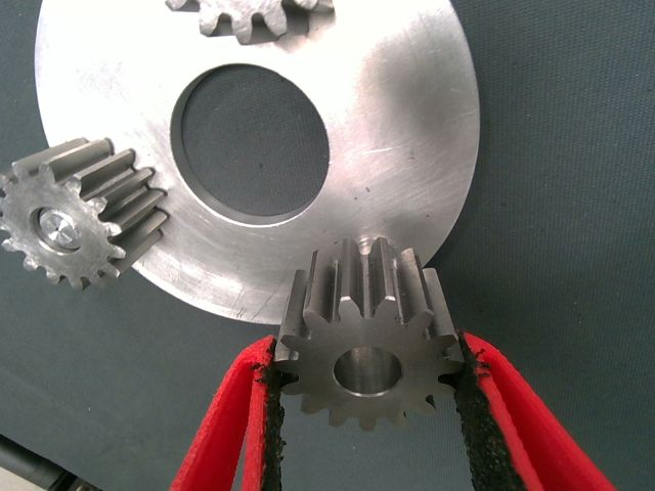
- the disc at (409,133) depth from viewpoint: 11.3 cm.
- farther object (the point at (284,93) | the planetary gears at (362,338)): The point at (284,93).
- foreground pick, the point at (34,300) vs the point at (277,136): The point at (277,136).
